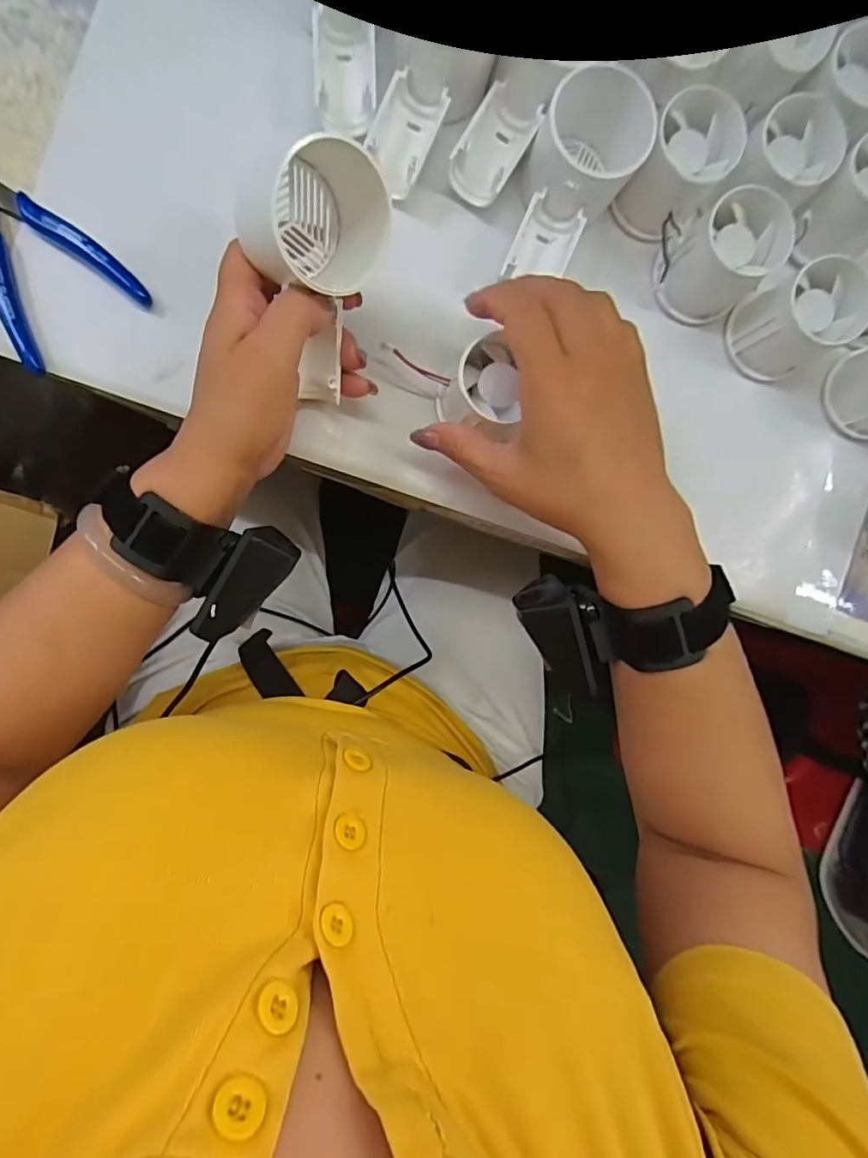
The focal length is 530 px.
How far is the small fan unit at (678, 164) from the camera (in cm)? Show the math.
Edge pixels: (723, 90), (642, 241)
True span ≈ 10.2 cm
Apparent span = √((723 - 642)² + (241 - 90)²) = 171 px
Depth = focal length × true span / apparent span = 530 × 10.2 / 171 = 31.6 cm
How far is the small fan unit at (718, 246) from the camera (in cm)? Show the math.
Edge pixels: (662, 311), (784, 200)
True span ≈ 10.0 cm
Apparent span = √((784 - 662)² + (311 - 200)²) = 165 px
Depth = focal length × true span / apparent span = 530 × 10.0 / 165 = 32.1 cm
